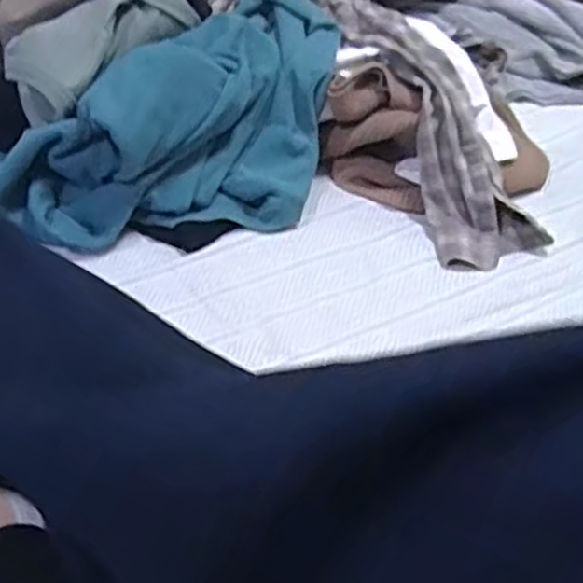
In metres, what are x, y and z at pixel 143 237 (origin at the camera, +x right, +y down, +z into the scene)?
(-0.168, -0.061, 0.831)

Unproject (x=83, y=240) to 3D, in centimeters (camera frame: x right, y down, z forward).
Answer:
(-22.4, -5.5, 78.7)

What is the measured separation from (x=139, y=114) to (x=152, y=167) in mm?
64

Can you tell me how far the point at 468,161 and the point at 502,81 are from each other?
0.880 ft

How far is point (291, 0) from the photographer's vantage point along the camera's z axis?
0.915 m

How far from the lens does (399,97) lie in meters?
0.850

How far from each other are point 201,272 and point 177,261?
31 mm

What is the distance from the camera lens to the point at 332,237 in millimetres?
850

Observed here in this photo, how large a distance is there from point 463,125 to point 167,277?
35.7cm

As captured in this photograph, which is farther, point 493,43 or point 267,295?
point 493,43

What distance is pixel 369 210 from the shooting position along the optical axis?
0.883 meters

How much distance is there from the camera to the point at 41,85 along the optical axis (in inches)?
29.32

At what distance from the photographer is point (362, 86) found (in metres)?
0.849

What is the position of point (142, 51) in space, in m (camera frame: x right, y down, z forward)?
(-0.155, -0.247, 0.768)

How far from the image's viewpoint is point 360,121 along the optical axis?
867 mm

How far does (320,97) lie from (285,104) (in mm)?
39

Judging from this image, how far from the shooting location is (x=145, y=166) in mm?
766

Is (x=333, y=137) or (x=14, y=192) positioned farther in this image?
(x=333, y=137)

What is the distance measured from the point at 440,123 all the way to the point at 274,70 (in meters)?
0.192

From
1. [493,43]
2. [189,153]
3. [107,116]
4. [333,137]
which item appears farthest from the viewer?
[493,43]

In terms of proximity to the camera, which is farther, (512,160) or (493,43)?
(493,43)

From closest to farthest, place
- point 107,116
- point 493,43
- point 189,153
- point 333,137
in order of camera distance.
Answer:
1. point 107,116
2. point 189,153
3. point 333,137
4. point 493,43

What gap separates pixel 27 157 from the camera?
76.7cm
